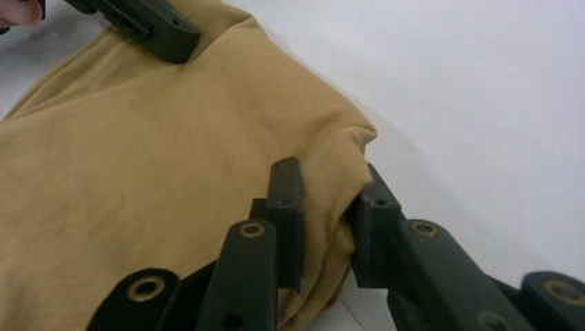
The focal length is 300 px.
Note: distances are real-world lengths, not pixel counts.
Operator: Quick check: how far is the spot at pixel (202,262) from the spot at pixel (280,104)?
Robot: 6.2 cm.
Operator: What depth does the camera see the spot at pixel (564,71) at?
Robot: 13.0 cm.
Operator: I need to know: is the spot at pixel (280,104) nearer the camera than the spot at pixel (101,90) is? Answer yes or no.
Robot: Yes.
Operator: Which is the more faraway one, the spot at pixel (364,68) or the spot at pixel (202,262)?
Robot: The spot at pixel (364,68).
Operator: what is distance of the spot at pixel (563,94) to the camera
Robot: 12.5 cm.
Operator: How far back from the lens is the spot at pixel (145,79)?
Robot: 16.2 cm.
